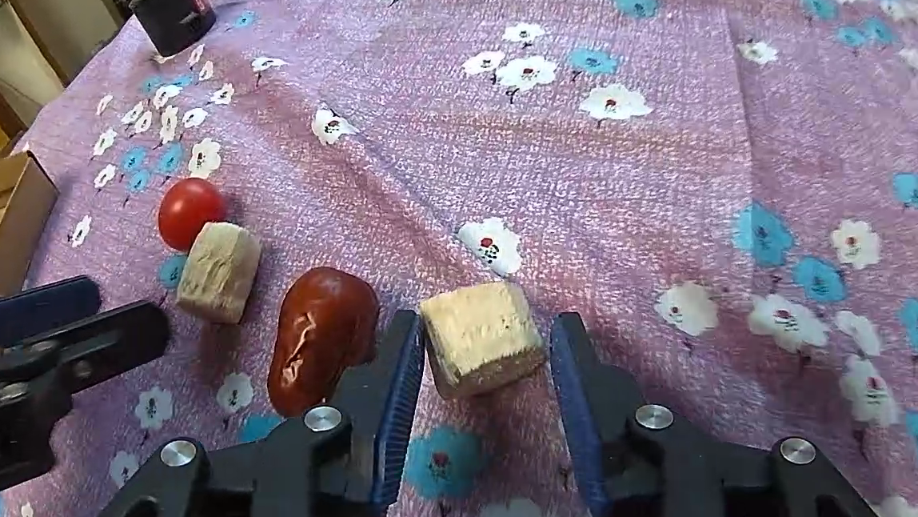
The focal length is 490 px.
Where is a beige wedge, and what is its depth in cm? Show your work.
Location: (481, 336)
Opposite edges: (470, 286), (496, 389)
Apparent span = sqrt((496 - 470)^2 + (389 - 286)^2) = 106 px
Real span ≈ 2.7 cm
Depth = focal length * real span / apparent span = 490 * 2.7 / 106 = 12.5 cm
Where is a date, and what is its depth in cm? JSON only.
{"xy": [321, 338], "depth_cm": 12.6}
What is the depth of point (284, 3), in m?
0.316
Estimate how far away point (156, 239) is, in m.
0.196
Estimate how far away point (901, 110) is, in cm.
16.4
